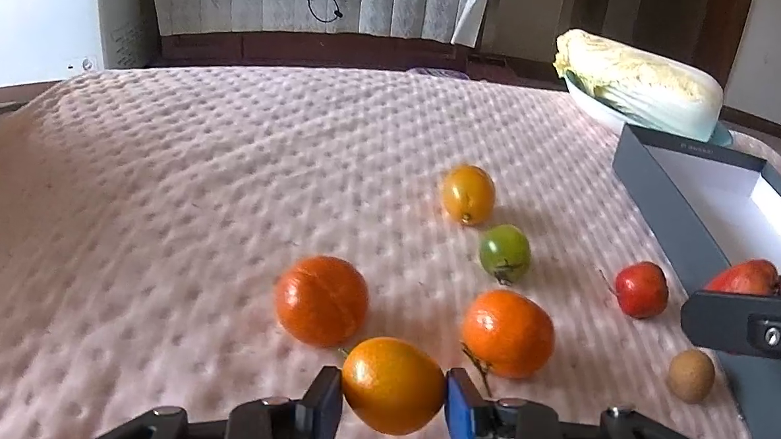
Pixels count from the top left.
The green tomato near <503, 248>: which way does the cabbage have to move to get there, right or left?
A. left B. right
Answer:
A. left
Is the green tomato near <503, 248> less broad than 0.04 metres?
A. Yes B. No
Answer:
A. Yes
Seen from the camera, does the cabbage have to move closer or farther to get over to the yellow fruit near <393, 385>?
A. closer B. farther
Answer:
A. closer
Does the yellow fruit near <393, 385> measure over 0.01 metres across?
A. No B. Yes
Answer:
B. Yes
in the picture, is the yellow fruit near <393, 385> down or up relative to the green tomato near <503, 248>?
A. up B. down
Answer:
B. down
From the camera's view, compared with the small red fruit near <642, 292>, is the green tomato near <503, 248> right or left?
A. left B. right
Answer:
A. left
